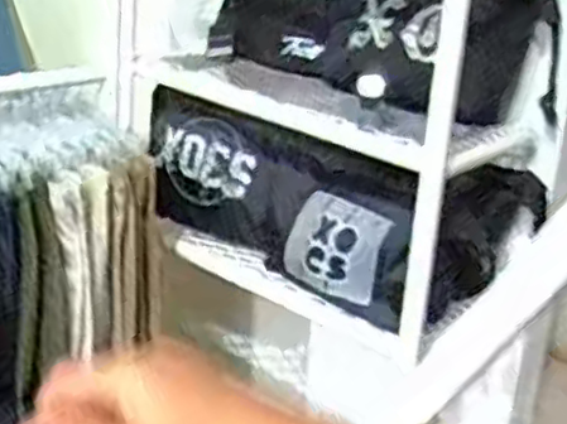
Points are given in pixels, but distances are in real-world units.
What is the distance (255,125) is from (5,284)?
46.0cm

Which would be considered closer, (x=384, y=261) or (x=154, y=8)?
(x=384, y=261)

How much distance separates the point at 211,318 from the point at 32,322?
0.82 metres

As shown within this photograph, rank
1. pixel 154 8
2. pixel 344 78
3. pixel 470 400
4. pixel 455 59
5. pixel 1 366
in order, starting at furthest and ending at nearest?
pixel 154 8 → pixel 470 400 → pixel 344 78 → pixel 1 366 → pixel 455 59

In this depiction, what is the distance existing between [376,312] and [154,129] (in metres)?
0.51

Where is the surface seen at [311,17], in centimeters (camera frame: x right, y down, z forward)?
(4.8, -33.9, 147.4)

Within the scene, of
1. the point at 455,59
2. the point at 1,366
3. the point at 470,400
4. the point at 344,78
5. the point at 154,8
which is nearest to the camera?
the point at 455,59

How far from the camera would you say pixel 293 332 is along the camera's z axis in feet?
6.33

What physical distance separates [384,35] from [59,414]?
0.97 meters

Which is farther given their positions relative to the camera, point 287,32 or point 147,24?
point 147,24

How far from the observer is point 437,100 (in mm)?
1063

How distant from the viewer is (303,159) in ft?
4.47

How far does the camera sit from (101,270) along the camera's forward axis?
1277 mm

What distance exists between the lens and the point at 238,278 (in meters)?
1.47

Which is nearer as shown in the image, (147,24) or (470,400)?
(470,400)

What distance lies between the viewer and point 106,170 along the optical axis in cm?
126.9

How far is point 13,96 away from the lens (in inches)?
55.07

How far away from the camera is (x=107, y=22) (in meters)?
1.42

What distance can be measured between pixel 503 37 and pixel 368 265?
40.5cm

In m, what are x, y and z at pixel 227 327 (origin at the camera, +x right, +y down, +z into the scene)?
(-0.126, 0.264, 2.018)

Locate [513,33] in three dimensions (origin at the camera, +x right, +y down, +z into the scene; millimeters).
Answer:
(349, -270, 1272)

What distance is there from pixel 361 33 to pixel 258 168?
28.1 cm

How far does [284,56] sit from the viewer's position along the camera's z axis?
59.46 inches
